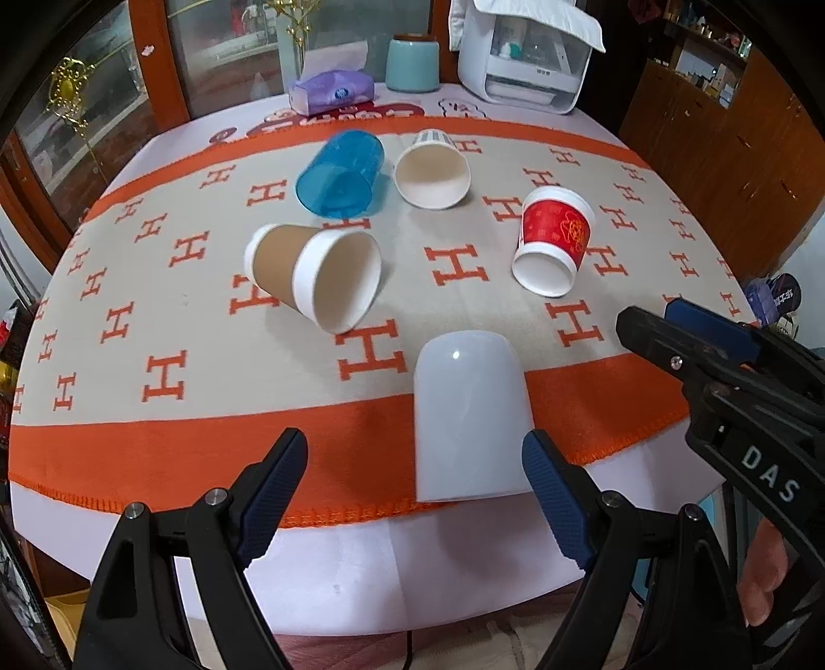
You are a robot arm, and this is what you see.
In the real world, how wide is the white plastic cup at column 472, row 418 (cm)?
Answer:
6.2
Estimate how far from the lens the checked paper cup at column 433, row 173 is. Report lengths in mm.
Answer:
270
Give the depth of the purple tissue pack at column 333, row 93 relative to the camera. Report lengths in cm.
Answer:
39.8
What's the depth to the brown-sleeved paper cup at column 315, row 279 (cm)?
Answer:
16.6
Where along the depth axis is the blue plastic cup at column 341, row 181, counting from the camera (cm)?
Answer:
24.5
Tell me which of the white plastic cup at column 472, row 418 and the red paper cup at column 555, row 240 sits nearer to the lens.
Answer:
white plastic cup
